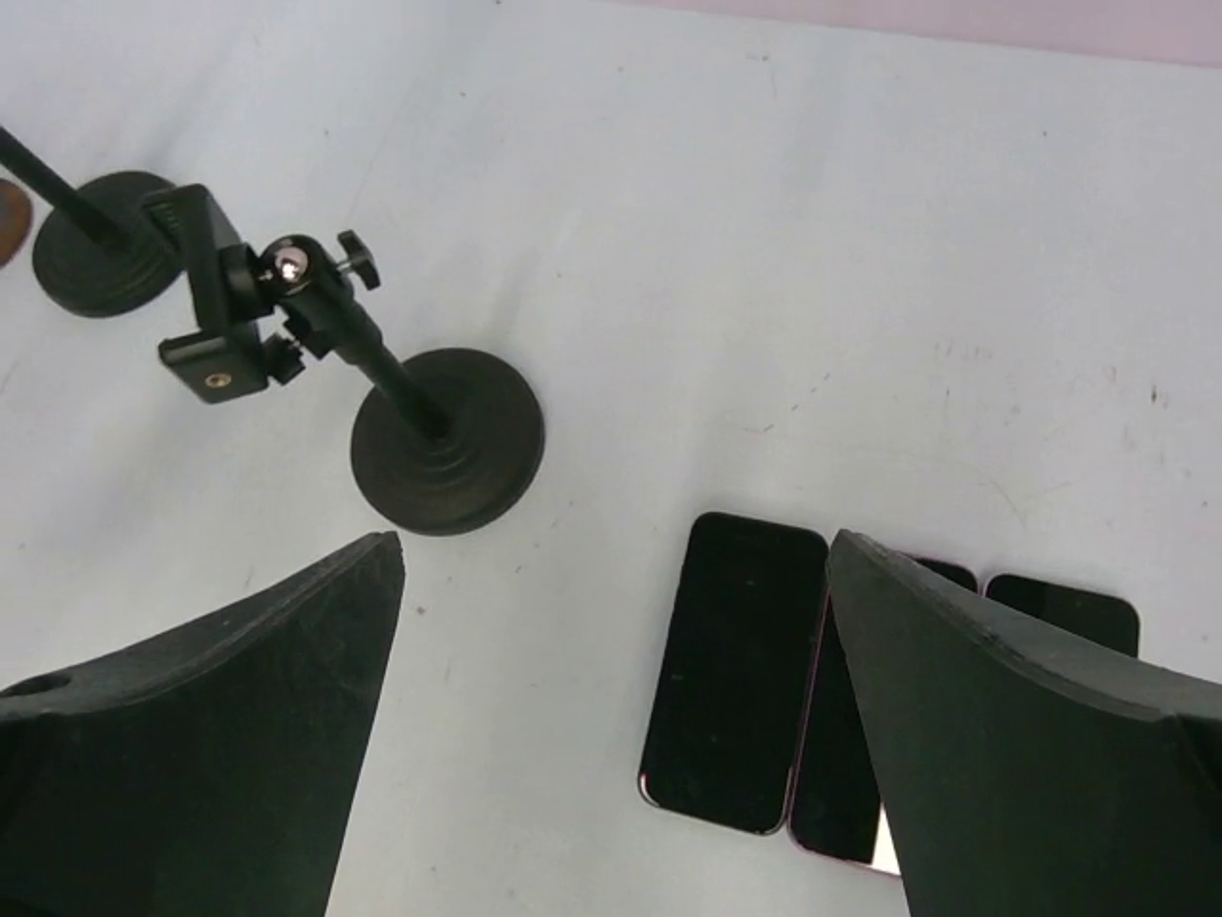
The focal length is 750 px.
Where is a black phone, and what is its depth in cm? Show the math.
Pixel: (749, 602)
Edges: (707, 820), (763, 521)
Size in the image = √((763 - 707)² + (820 - 521)²) = 304 px
True size ≈ 14.6 cm
Depth = focal length · true size / size in the image = 750 · 14.6 / 304 = 36.0 cm
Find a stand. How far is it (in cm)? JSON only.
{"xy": [447, 430], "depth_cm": 41.4}
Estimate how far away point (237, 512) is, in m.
0.435
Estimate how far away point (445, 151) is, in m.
0.512
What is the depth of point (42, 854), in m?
0.061
